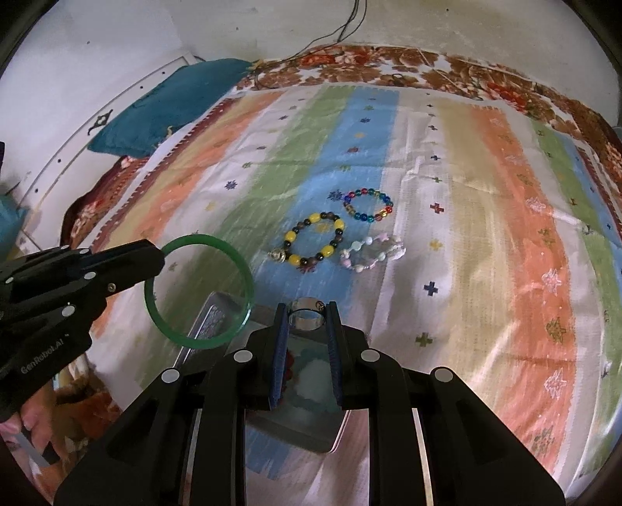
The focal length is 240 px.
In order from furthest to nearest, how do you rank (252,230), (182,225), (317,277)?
(182,225) > (252,230) > (317,277)

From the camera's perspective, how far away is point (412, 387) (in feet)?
0.216

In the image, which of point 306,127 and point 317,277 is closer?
point 317,277

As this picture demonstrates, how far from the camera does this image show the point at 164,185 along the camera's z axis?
452 mm

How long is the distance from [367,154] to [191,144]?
1.565 ft

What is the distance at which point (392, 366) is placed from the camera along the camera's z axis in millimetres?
71

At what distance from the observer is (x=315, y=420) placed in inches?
6.98

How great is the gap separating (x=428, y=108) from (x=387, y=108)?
0.333 feet

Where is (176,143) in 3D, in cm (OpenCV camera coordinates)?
(-40.5, -33.5, 58.7)

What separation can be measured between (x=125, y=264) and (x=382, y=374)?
128 mm

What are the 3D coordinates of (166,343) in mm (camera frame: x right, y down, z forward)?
(-174, 107, 237)

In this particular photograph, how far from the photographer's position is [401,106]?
0.447 m

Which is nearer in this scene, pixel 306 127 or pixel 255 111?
pixel 306 127

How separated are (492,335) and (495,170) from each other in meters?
0.280

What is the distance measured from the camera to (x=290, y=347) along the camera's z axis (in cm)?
22.1

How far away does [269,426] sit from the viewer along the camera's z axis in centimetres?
17.3

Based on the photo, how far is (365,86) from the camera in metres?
0.543
